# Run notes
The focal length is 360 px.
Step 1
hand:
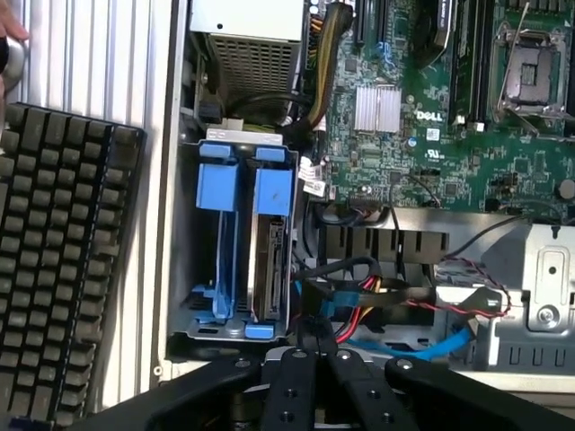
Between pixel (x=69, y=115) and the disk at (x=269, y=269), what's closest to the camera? the disk at (x=269, y=269)
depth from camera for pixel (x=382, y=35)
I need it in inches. roughly 13.4 in
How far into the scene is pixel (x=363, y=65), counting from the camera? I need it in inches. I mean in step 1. roughly 13.7 in
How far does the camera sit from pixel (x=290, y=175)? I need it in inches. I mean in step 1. roughly 8.2 in
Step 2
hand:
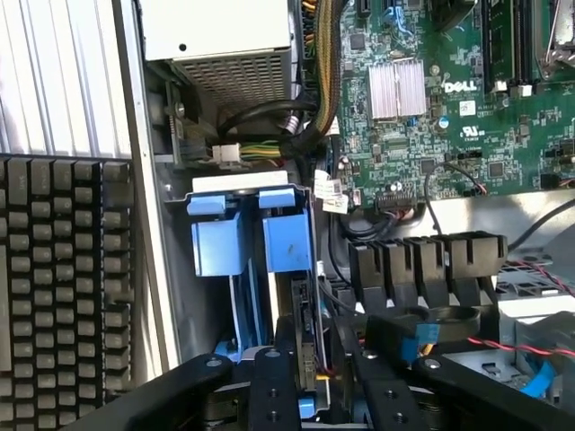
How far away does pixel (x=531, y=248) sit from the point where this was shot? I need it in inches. roughly 12.3 in
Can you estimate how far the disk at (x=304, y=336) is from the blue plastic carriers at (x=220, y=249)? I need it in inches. roughly 2.4 in
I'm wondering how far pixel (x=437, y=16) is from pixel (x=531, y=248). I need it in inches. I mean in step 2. roughly 8.4 in
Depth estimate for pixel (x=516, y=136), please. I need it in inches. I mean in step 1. roughly 14.1 in
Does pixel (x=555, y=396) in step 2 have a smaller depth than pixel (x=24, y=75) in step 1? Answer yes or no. yes
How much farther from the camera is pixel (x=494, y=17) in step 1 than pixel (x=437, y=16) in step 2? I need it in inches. 3.6 in
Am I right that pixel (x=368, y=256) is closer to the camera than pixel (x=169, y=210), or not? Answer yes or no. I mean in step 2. no
